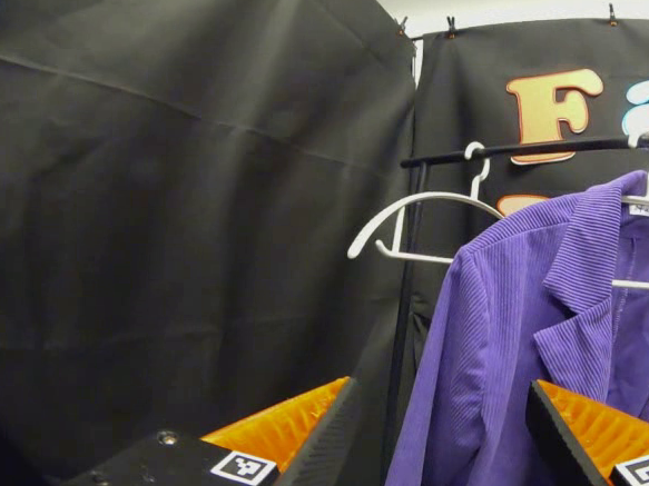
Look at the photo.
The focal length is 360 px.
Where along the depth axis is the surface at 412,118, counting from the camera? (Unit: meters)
1.02 meters.

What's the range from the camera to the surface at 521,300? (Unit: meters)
0.27 meters.

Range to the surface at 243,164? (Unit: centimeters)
61 centimeters.

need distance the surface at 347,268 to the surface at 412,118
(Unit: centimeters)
57 centimeters.

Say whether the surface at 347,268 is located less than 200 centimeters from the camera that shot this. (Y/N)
Y.

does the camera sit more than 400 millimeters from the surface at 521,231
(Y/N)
N.

